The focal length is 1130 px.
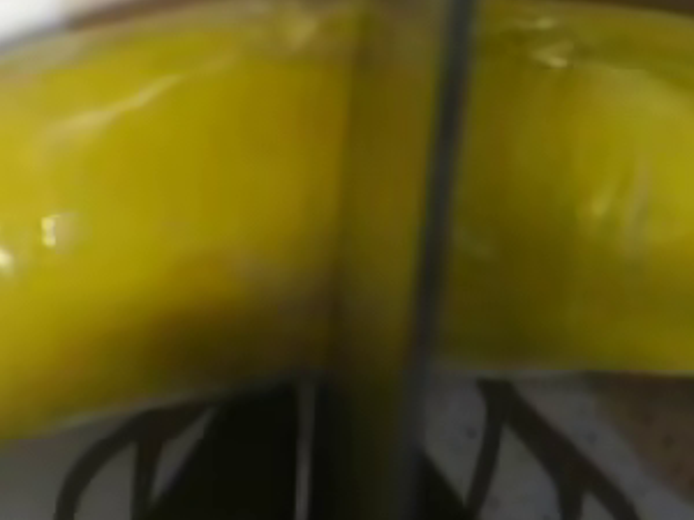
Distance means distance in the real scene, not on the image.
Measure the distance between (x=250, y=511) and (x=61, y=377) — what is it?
2.0 cm

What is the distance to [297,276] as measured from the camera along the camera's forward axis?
0.309 feet

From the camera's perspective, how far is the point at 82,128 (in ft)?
0.29

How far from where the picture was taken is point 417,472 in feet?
0.31

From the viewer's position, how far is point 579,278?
92mm

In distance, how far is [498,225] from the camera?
0.302ft

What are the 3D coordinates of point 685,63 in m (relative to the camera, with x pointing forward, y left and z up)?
(0.092, -0.027, 0.016)

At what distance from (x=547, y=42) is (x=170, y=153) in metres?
0.03

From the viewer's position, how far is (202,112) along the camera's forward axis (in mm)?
90

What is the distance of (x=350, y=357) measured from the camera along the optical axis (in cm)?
10.1

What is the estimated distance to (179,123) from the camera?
0.09m

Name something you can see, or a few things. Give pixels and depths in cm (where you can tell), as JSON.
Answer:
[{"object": "banana", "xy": [1, 250], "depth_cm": 8.9}, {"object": "blade", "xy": [429, 88]}]

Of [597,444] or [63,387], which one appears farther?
[597,444]

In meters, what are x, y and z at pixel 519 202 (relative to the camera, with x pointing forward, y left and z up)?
(0.091, -0.014, 0.005)

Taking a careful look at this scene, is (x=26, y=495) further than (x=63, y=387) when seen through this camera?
Yes

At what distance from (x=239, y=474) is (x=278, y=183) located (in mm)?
24

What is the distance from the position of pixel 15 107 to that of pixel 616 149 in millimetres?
48
